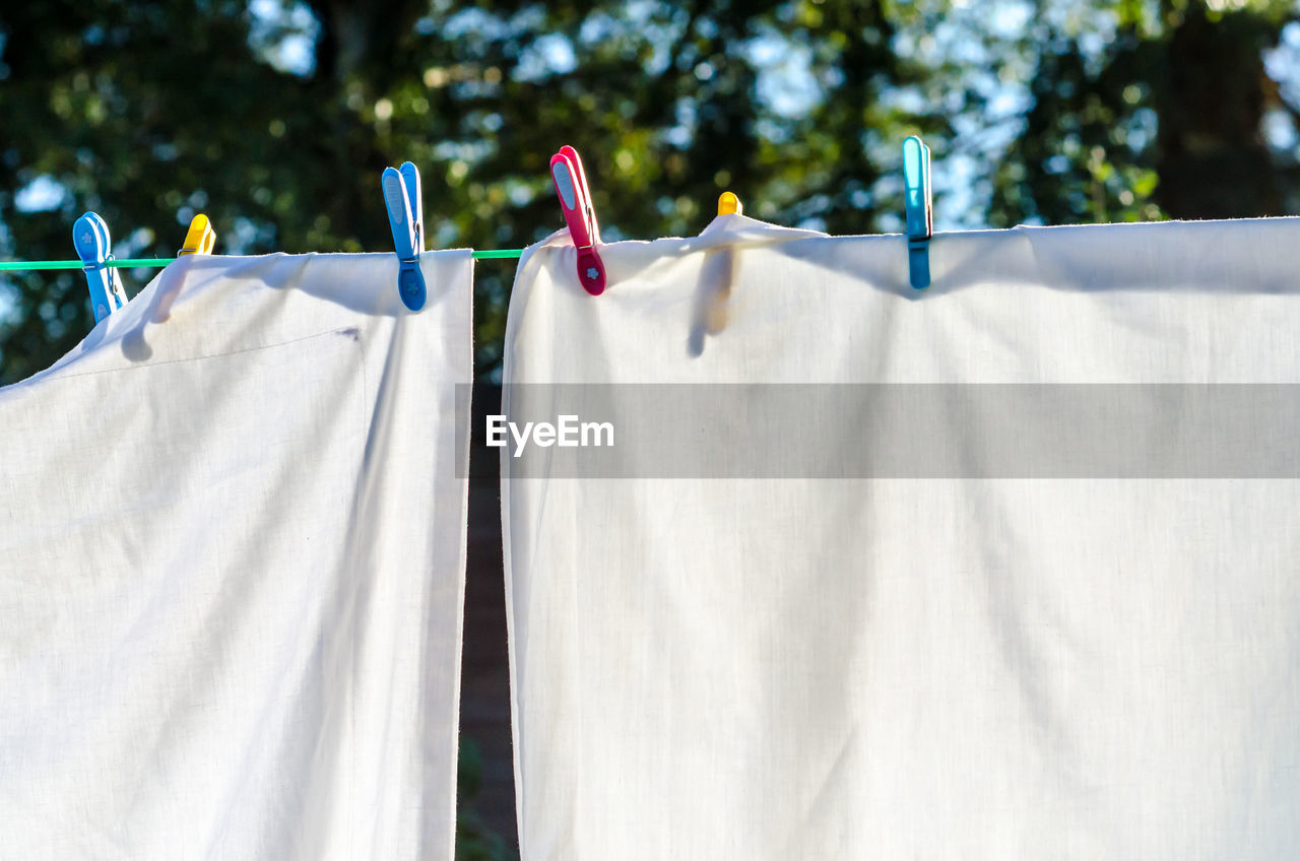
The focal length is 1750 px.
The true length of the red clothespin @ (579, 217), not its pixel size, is 7 centimeters.
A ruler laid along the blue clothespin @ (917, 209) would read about 7 centimeters.
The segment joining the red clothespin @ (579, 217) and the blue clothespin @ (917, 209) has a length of 16 centimeters.
